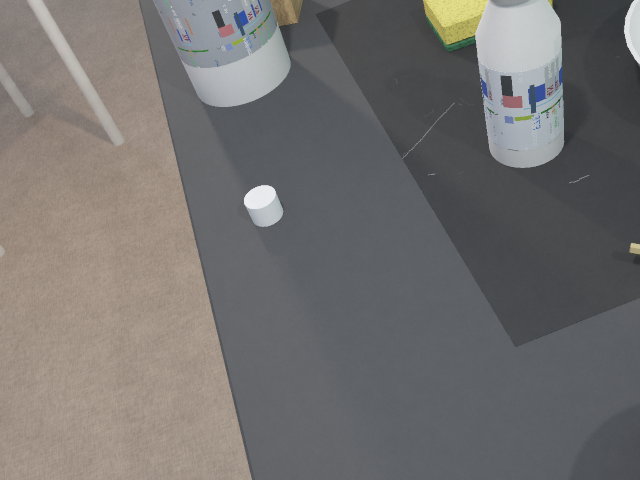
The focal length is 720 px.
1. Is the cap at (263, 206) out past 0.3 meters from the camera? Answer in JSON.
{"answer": true}
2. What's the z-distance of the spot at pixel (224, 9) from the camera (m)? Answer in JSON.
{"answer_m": 0.551}
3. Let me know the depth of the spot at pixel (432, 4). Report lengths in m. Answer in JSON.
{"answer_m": 0.588}
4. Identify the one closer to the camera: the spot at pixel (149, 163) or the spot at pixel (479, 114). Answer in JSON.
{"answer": "spot at pixel (479, 114)"}
